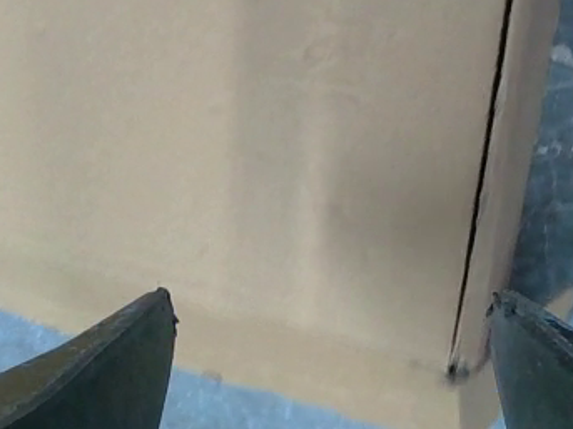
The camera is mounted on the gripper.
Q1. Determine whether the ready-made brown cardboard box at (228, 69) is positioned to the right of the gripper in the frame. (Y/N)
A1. N.

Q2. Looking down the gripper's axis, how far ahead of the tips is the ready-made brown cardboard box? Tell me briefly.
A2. Estimated 7.0 cm.

